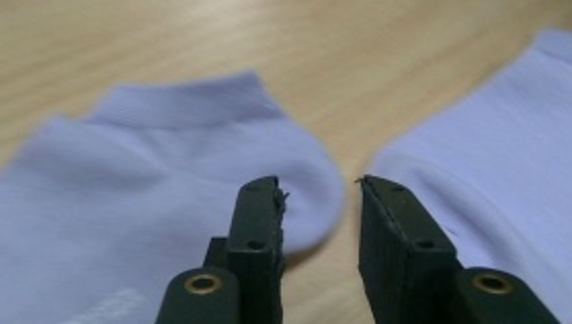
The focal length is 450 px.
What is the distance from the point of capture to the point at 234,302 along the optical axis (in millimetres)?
64

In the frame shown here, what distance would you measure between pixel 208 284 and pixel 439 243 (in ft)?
0.125

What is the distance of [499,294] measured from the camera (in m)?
0.064

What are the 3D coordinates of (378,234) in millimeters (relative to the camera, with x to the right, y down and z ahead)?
(18, 14, 86)

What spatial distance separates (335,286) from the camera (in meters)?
0.140

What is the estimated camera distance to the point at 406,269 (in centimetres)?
7.1

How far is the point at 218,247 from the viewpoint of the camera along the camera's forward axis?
8.4 centimetres

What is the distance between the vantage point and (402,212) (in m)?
0.084

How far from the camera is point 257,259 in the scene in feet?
0.234

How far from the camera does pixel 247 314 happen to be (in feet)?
0.239

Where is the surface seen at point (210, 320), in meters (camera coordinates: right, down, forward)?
(-0.010, 0.022, 0.060)

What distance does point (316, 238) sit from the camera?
0.148 metres

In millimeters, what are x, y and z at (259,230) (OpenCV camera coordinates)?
(-5, 12, 77)
